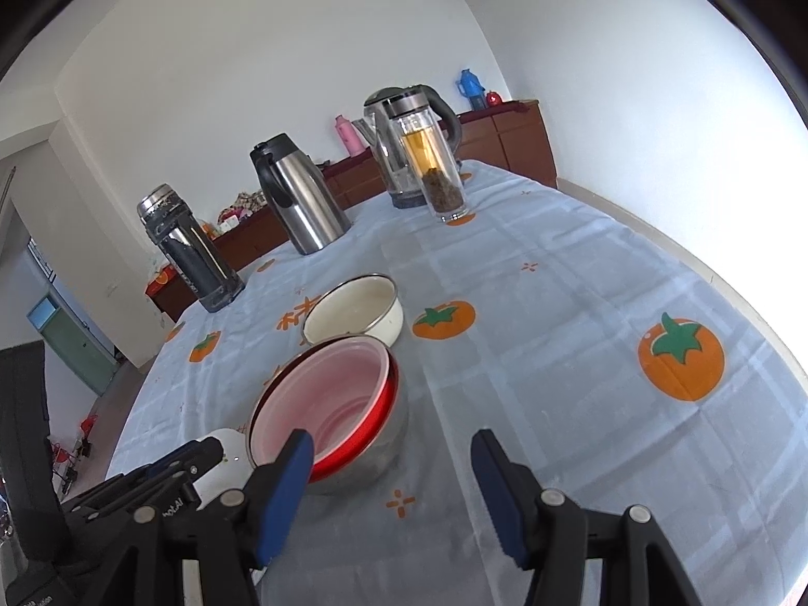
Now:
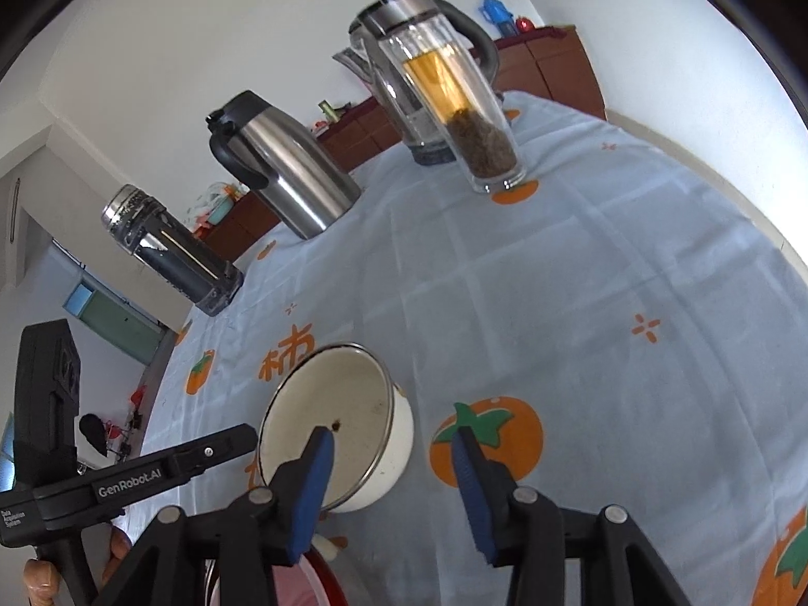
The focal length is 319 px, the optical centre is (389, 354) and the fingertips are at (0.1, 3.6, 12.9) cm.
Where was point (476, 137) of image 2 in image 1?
[439, 186]
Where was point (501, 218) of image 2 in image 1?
[452, 232]
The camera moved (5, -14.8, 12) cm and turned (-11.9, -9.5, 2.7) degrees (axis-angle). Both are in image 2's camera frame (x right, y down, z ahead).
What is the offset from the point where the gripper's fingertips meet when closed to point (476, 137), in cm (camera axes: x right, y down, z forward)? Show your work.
Match in image 1: (439, 186)
Lens distortion: too large to triangulate
Depth: about 23.4 cm
Right of the camera: about 8.0 cm
Down from the camera: about -19.8 cm
From the fingertips = (right, down, depth) - fingertips = (8.0, -19.8, 23.4) - (0.1, 3.6, 12.9) = (7.9, -23.4, 10.5) cm
Is that point where the fingertips would close? no
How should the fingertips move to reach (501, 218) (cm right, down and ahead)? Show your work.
Match in image 1: (452, 232)
Lens distortion: noticeable, but triangulation still works here
Corrected for the turn = (452, 232) rotated by (11.9, 9.5, -2.7) degrees = (512, 134)
Shift in y = 134 - 218 = -84 px
Pixels from centre = 134 - 354 = -220 px
Depth = (focal length * move down - pixels from centre * move ahead) / shift = (319 * (-14.8) - (-220) * 12) / (-84) = (-4721.2 - (-2640)) / (-84) = -2081.2 / (-84) = 24.8 cm
Right of the camera: about 9.8 cm
Down from the camera: about -11.9 cm
From the fingertips = (right, down, depth) - fingertips = (9.8, -11.9, 24.8) - (0.1, 3.6, 12.9) = (9.7, -15.5, 11.9) cm
Is that point where the fingertips would close? no
